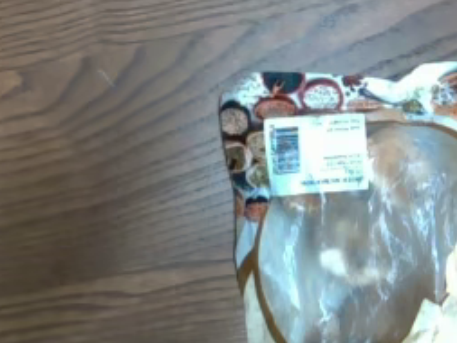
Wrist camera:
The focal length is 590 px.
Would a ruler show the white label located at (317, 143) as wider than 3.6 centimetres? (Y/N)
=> Y
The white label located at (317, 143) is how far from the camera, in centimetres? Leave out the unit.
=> 28.6
